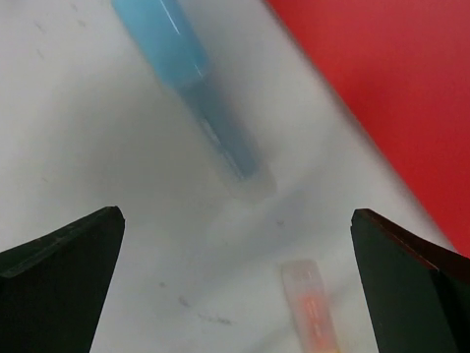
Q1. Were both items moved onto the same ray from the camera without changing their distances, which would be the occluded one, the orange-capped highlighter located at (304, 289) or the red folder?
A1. the orange-capped highlighter

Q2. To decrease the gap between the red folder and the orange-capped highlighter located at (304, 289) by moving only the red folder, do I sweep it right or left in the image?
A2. left

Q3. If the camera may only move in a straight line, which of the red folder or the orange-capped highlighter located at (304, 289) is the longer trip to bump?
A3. the orange-capped highlighter

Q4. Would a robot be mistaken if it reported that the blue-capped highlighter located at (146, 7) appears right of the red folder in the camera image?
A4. yes

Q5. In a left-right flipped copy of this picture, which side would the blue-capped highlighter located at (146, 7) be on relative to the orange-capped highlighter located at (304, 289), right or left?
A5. right

